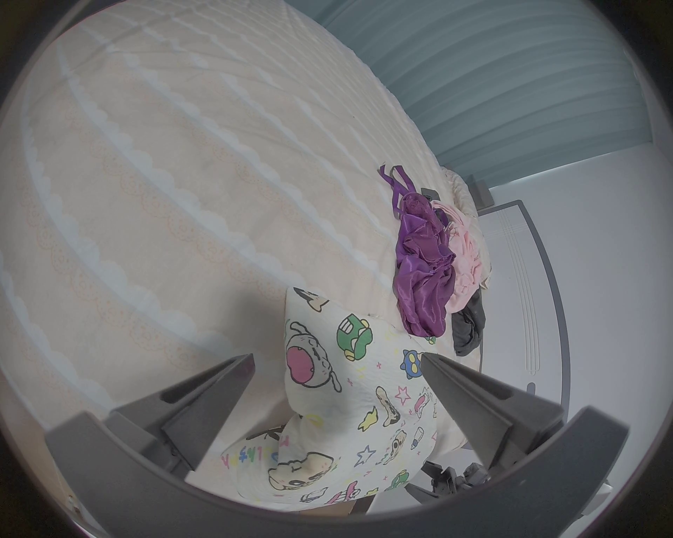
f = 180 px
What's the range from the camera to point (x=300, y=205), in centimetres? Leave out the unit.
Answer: 18.5
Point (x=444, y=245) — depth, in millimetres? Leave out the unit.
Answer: 309
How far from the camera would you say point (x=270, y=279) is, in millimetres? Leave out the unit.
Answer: 150
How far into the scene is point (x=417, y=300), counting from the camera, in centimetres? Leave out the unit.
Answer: 26.5
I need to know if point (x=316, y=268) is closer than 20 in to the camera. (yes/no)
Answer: Yes.
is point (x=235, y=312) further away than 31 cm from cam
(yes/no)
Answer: No.
